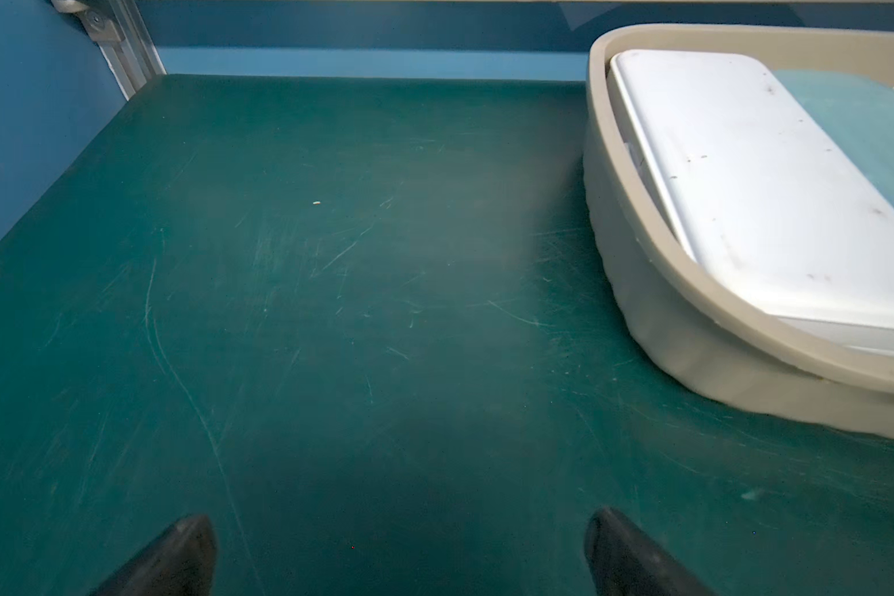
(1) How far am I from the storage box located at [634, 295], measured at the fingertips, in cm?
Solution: 14.3
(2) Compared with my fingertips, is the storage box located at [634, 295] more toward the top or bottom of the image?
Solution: top
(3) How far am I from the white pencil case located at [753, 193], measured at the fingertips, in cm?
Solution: 19.8
